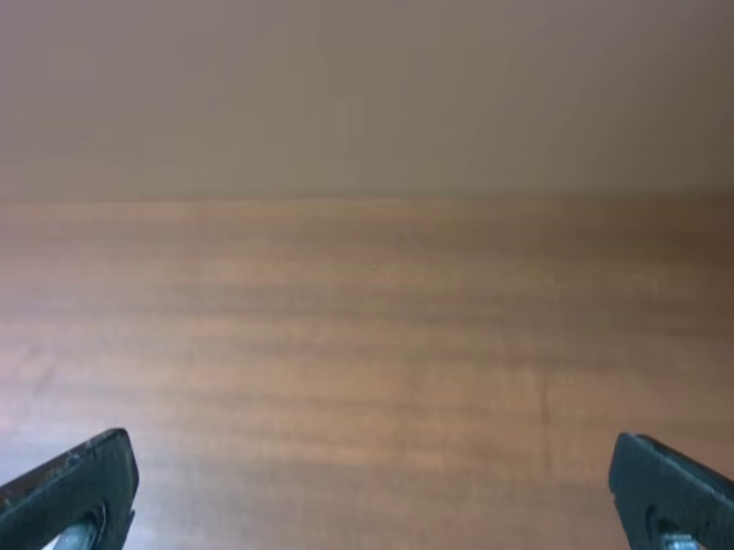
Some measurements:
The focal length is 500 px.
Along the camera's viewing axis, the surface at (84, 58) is 57.7 centimeters out.
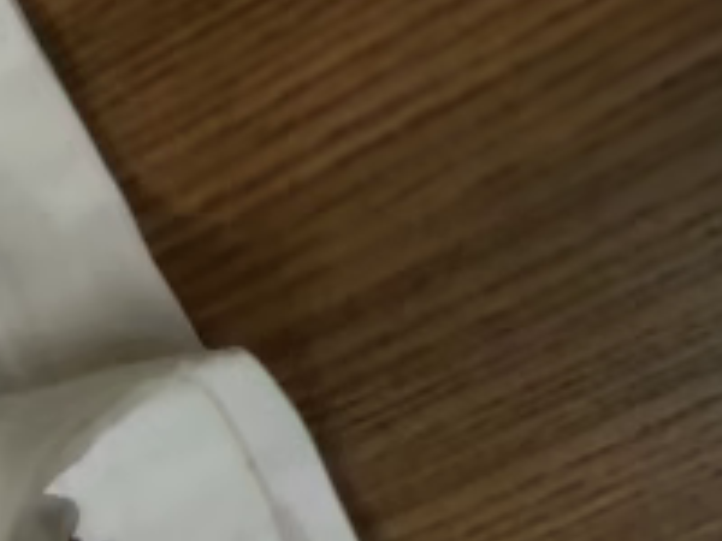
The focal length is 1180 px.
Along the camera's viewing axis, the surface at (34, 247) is 15.6 centimeters out.
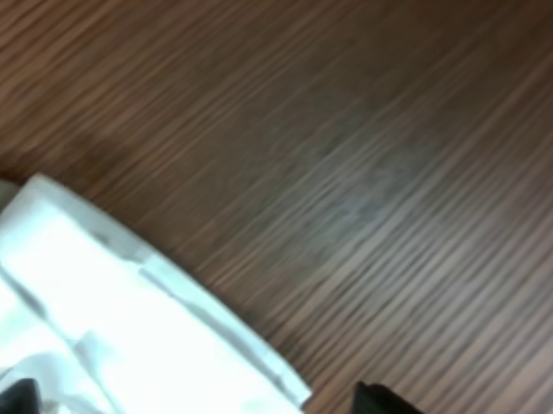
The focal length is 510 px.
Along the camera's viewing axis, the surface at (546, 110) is 23.4 centimeters out.
